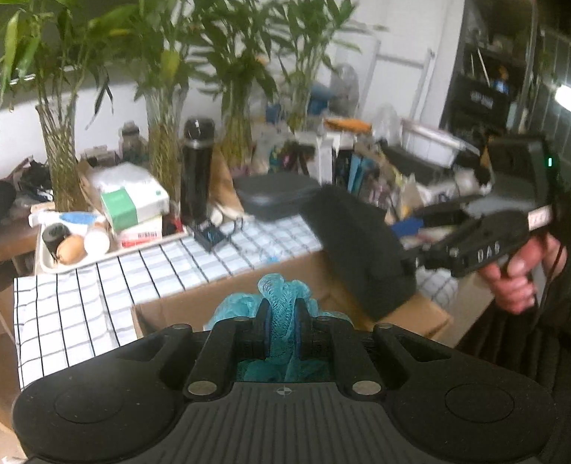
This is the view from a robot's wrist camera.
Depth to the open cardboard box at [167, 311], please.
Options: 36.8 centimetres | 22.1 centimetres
22.1 centimetres
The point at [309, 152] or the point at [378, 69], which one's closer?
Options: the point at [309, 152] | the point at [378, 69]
the point at [309, 152]
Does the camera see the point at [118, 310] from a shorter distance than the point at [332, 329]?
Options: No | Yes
No
